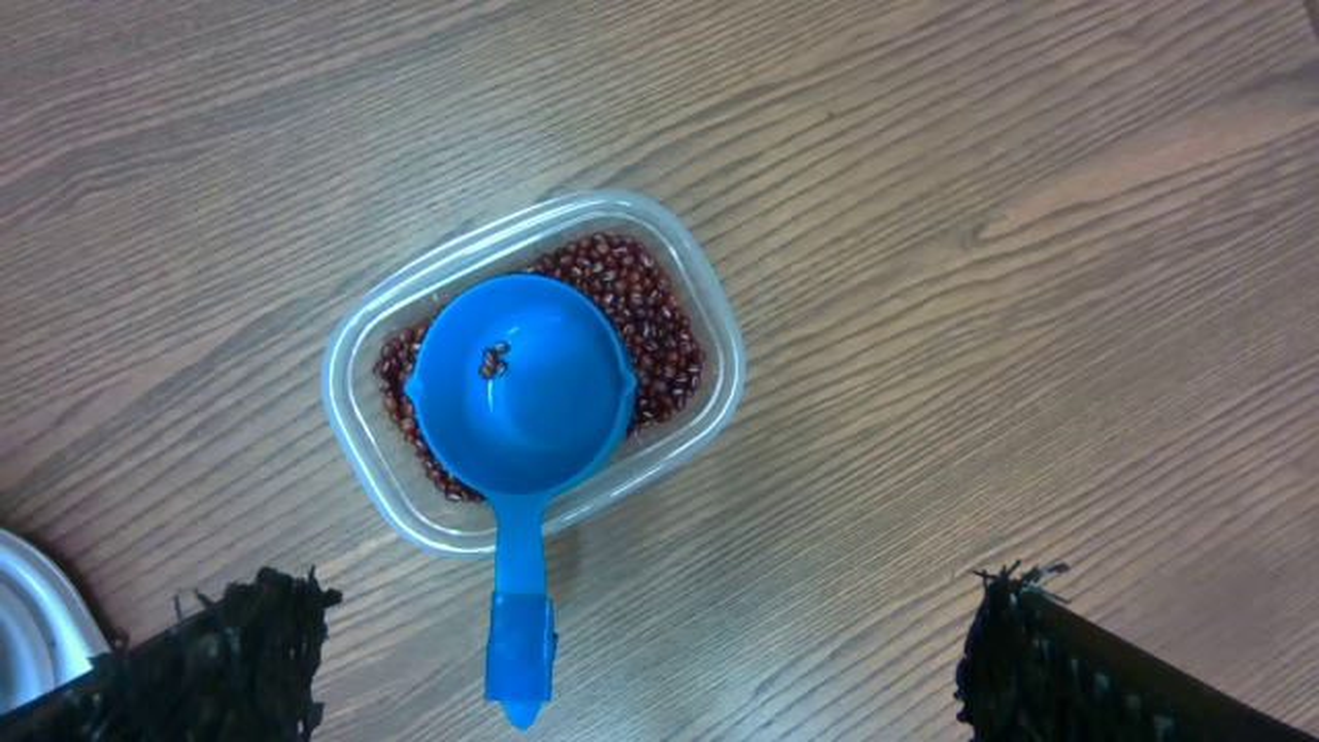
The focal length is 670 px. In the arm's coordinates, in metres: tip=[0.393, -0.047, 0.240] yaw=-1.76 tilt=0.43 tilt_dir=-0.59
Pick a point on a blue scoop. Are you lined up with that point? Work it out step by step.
Blue scoop: at (524, 429)
Where the gripper would land: (577, 439)
Gap right in the picture ≈ -0.021 m
Gap up in the picture ≈ 0.003 m
Picture right, in the arm's axes = (cos(yaw), sin(yaw)) = (cos(-1.76), sin(-1.76)) = (-0.188, -0.982)
Picture up, in the arm's axes = (-sin(yaw), cos(yaw)) = (0.982, -0.188)
Move = gap right × picture right + gap up × picture up = -0.021 × (-0.188, -0.982) + 0.003 × (0.982, -0.188) = (0.007, 0.020) m
Goal = tip + move = (0.393, -0.047) + (0.007, 0.020) = (0.400, -0.027) m
Distance to move = √(0.007² + 0.020²) = 0.021 m
Lined up (within 0.02 m)? 0.021 ≥ 0.02, so no
